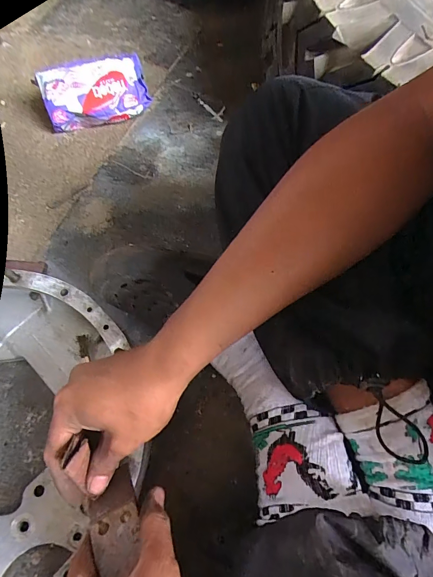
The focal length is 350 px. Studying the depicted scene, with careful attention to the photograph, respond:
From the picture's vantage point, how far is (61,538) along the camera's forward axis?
36.4 cm

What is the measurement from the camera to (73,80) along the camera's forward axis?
0.528 metres

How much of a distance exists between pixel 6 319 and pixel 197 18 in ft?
1.937

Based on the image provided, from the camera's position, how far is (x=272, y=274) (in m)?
0.252

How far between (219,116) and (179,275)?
35.3cm

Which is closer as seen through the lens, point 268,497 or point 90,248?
point 268,497

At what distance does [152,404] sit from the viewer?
0.259 meters

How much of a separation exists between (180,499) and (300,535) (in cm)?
19.5

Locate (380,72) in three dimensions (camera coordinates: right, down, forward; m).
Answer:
(0.169, -0.223, 0.366)

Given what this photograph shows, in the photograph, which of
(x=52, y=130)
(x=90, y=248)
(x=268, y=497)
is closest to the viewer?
(x=268, y=497)

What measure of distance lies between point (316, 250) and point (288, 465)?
7.37 inches

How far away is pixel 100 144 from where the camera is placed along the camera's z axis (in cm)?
56.5

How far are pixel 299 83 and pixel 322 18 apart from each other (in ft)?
0.492

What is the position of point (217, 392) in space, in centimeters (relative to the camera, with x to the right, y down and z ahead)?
(0.1, 12.7, 43.3)

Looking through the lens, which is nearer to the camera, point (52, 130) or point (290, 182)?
point (290, 182)

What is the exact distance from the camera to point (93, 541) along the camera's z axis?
262mm

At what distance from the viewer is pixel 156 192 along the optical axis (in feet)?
1.765

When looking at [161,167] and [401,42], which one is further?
[161,167]

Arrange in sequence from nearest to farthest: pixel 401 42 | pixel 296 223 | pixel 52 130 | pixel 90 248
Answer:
1. pixel 296 223
2. pixel 401 42
3. pixel 90 248
4. pixel 52 130

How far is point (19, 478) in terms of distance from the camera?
0.391 metres

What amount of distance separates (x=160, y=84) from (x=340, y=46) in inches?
12.77

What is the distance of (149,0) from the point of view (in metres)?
0.657

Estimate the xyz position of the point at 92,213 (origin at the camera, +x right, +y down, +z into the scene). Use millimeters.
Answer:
(-182, -109, 518)
